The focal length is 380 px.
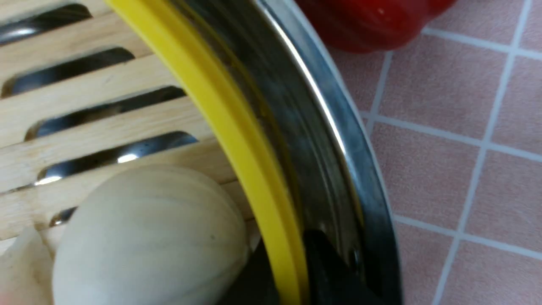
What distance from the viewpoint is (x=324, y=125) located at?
0.309 feet

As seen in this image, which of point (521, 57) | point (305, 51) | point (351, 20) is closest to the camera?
point (305, 51)

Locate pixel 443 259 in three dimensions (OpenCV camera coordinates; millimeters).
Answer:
(72, 44, 168)

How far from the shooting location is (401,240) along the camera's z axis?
170 millimetres

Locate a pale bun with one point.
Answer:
(148,237)

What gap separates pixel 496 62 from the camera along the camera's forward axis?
0.159m

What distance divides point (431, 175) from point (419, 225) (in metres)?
0.023

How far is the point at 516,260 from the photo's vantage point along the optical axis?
16.5 centimetres

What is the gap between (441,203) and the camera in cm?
16.7

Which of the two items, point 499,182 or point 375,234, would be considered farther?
point 499,182

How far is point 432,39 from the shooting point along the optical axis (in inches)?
6.36

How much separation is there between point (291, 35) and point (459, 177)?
0.358 ft

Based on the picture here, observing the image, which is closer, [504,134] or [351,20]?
[351,20]

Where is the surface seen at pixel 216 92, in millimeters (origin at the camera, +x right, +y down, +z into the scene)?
(-13, -14, 78)

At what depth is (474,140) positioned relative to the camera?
16.3 centimetres

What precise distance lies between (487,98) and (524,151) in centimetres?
2.7

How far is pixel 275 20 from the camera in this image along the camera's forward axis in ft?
0.308
